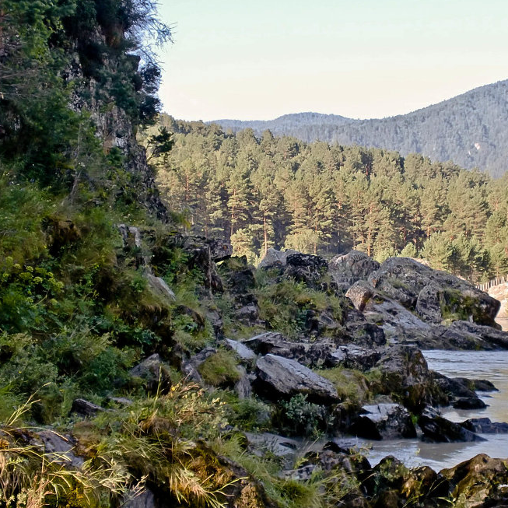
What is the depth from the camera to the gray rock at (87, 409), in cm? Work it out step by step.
Edge pixels: (73, 400), (104, 411)
Real span across the view ≈ 32.9 cm
Apparent span = √((104 - 73)² + (411 - 400)²) = 33 px
Focal length ≈ 700 px
Depth = focal length · real span / apparent span = 700 · 32.9 / 33 = 697.9 cm
